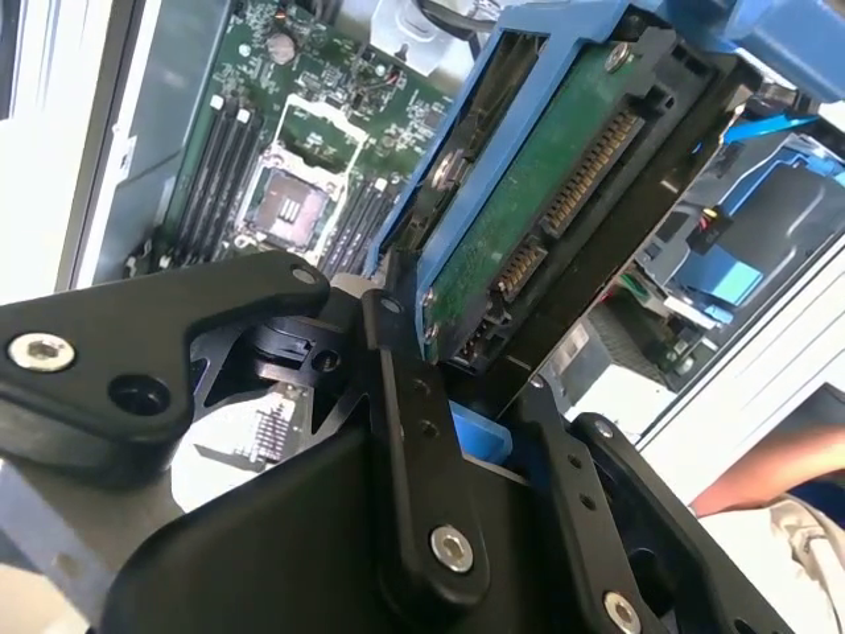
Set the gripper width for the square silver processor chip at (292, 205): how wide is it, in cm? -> My estimate is 4.8 cm.
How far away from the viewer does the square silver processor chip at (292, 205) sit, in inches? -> 17.5 in or so.
